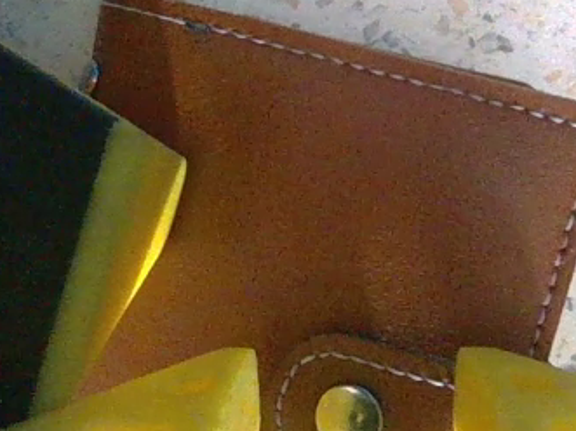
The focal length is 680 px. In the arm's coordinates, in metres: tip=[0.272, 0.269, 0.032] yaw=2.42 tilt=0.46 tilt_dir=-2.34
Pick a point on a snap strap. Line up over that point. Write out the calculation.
Snap strap: pixel (352, 421)
Where the gripper would land: (354, 365)
Gap right in the image: about -0.001 m
Gap up in the image: about -0.008 m
Image right, in the arm's axes = (cos(yaw), sin(yaw)) = (cos(2.42), sin(2.42)) = (-0.751, 0.661)
Image up, in the arm's axes = (-sin(yaw), cos(yaw)) = (-0.661, -0.751)
Move = gap right * image right + gap up * image up = -0.001 * (-0.751, 0.661) + (-0.008) * (-0.661, -0.751) = (0.006, 0.005) m
Target = tip + move = (0.272, 0.269) + (0.006, 0.005) = (0.278, 0.274) m
Distance to move = sqrt(0.006^2 + 0.005^2) = 0.008 m
Lined up already (within 0.02 m)? 0.008 < 0.02, so yes
